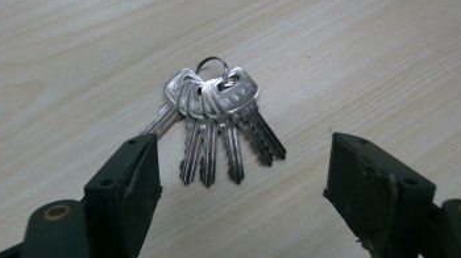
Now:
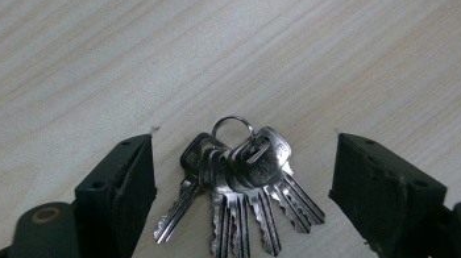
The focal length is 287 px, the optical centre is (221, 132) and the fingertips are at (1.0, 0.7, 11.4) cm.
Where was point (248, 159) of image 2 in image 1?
[221, 91]
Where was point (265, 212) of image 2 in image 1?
[231, 139]
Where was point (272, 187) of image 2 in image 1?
[239, 117]
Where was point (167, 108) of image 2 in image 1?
[159, 52]
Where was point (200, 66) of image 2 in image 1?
[192, 24]
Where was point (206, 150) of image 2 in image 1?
[186, 82]
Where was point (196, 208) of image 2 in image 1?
[173, 132]
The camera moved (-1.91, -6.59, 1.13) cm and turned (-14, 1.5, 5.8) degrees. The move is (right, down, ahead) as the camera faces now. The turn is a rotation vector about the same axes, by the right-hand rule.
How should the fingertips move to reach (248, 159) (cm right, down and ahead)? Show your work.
In image 1: (221, 91)
Lens distortion: small
With the camera's turn undone = (221, 91) rotated by (14, -1.5, -5.8) degrees = (205, 16)
Parallax in y = 16 - 159 = -143 px
Pixels from centre = 16 - 132 = -116 px
Depth = (focal length × move down - pixels from centre × move ahead) / parallax = (287 × (-6.59) - (-116) × 1.13) / (-143) = (-1891.33 - (-131.08)) / (-143) = -1760.25 / (-143) = 12.3 cm
Right of the camera = (x - centre x) × depth / focal length = (248 - 221) × 12.3 / 287 = 1.2 cm
Down from the camera = (y - centre y) × depth / focal length = (159 - 132) × 12.3 / 287 = 1.2 cm
From the fingertips = (right, down, depth) - fingertips = (1.2, 1.2, 12.3) - (1.0, 0.7, 11.4) = (0.2, 0.5, 0.9) cm
Between the fingers? maybe
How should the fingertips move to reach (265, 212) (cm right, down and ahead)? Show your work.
In image 1: (231, 139)
Lens distortion: small
With the camera's turn undone = (231, 139) rotated by (14, -1.5, -5.8) degrees = (221, 67)
Parallax in y = 67 - 212 = -145 px
Pixels from centre = 67 - 132 = -65 px
Depth = (focal length × move down - pixels from centre × move ahead) / parallax = (287 × (-6.59) - (-65) × 1.13) / (-145) = (-1891.33 - (-73.45)) / (-145) = -1817.88 / (-145) = 12.5 cm
Right of the camera = (x - centre x) × depth / focal length = (265 - 221) × 12.5 / 287 = 1.9 cm
Down from the camera = (y - centre y) × depth / focal length = (212 - 132) × 12.5 / 287 = 3.5 cm
From the fingertips = (right, down, depth) - fingertips = (1.9, 3.5, 12.5) - (1.0, 0.7, 11.4) = (0.9, 2.8, 1.1) cm
Between the fingers? no
